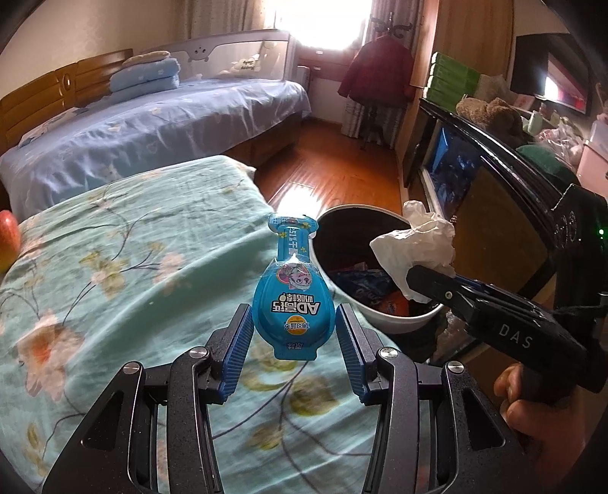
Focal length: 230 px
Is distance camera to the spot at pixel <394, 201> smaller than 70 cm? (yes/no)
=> no
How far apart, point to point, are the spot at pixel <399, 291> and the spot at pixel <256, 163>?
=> It's about 108.1 cm.
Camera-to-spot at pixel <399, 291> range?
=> It's roughly 32.5 cm from the lens.
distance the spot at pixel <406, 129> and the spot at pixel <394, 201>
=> It comes to 70.7 cm.
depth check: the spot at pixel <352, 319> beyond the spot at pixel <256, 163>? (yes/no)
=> no
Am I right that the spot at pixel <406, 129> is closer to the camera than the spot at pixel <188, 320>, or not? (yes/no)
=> no
